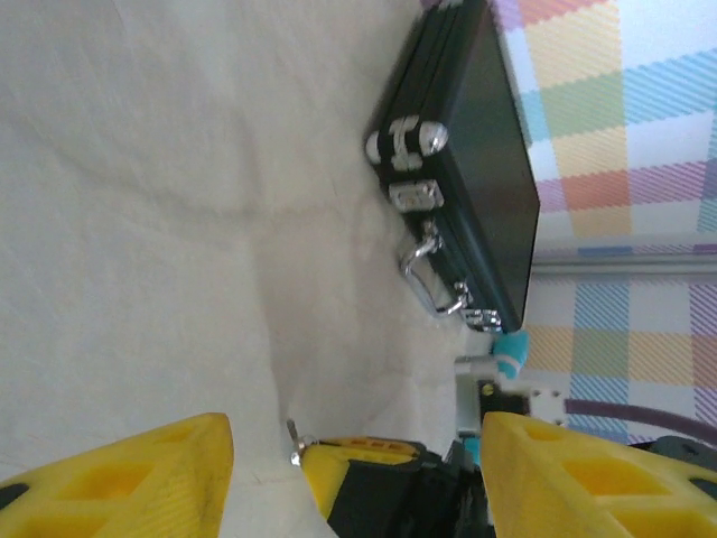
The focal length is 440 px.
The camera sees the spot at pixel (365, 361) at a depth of 34.7 cm.
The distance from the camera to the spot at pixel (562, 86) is 52.0 cm.
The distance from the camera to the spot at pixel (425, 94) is 33.3 cm.
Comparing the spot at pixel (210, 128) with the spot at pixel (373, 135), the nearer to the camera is the spot at pixel (210, 128).
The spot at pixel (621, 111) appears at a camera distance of 53.2 cm.
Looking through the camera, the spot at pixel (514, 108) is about 47.3 cm away.
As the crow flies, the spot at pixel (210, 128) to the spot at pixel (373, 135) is 14.4 cm.
